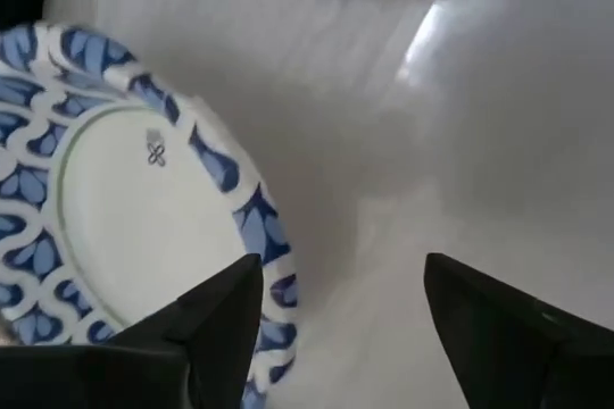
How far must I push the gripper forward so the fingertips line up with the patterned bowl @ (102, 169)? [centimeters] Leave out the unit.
8.5
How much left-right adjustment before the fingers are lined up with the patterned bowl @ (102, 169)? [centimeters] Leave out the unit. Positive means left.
11.6
